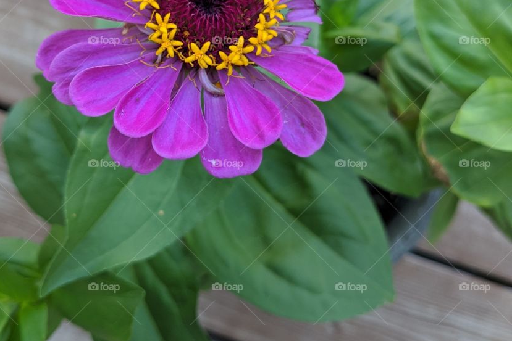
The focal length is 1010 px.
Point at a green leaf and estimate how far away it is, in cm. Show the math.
Position in the image: (298, 240)
Endpoints: (214, 213), (390, 271)
Span in the image = √((390 − 214)² + (271 − 213)²) = 185 px
True span ≈ 4.4 cm
Distance = focal length × true span ÷ span in the image = 1010 × 4.4 ÷ 185 = 24.0 cm
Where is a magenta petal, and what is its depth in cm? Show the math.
Position in the image: (91, 57)
Endpoints: (48, 68), (139, 46)
Span in the image = √((139 − 48)² + (68 − 46)²) = 94 px
True span ≈ 1.9 cm
Distance = focal length × true span ÷ span in the image = 1010 × 1.9 ÷ 94 = 20.4 cm
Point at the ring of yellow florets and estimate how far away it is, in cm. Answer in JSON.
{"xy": [170, 28], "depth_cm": 21.4}
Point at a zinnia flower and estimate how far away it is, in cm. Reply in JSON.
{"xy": [197, 13], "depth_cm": 21.9}
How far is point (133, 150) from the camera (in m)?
0.20
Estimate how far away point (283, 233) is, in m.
0.24
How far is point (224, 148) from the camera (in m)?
0.20
